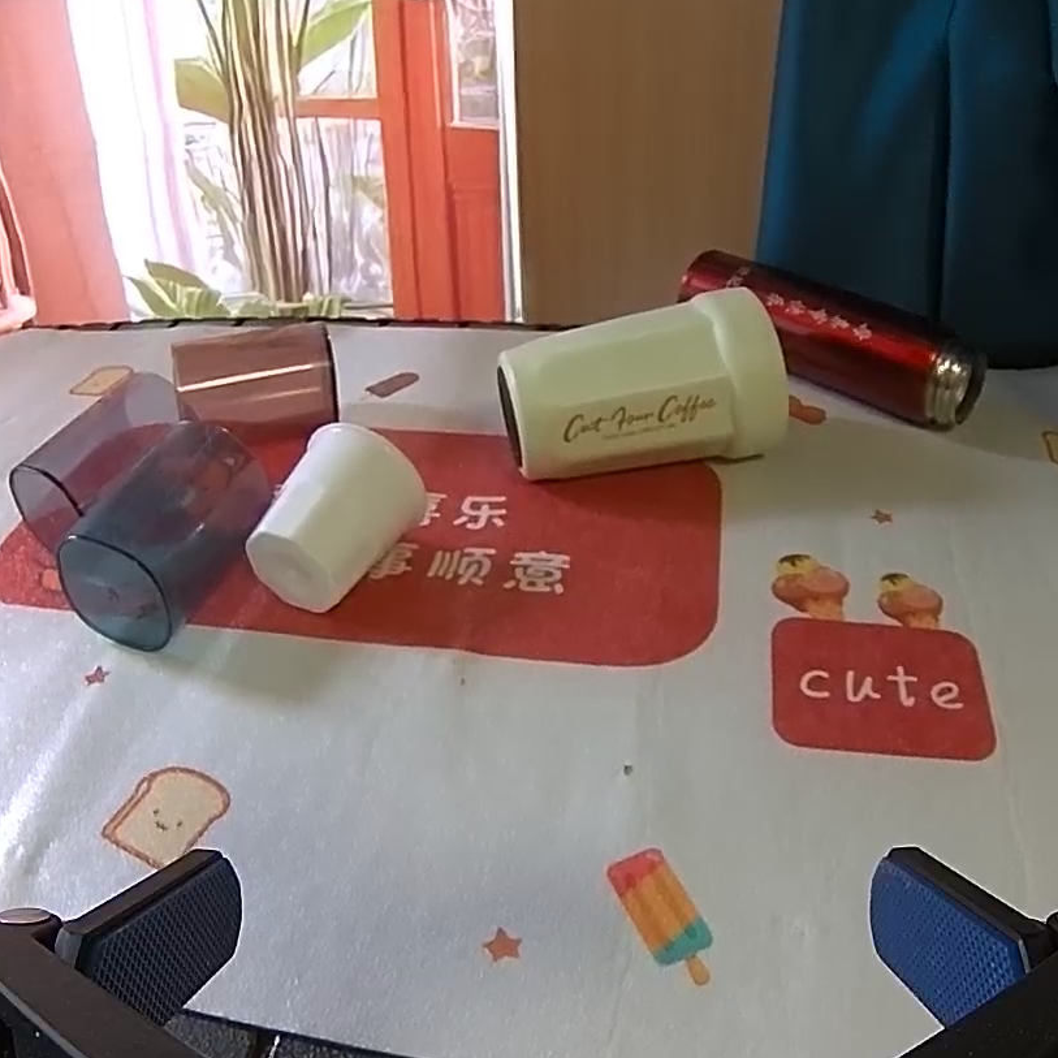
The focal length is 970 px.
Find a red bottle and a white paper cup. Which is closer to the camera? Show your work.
Red bottle: pixel (843, 342), depth ≈ 53.2 cm
White paper cup: pixel (352, 496), depth ≈ 40.0 cm
Compare the depths: 40.0 < 53.2
Answer: white paper cup
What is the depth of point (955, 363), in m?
0.499
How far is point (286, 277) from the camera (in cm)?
83.4
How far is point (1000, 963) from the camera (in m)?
0.092
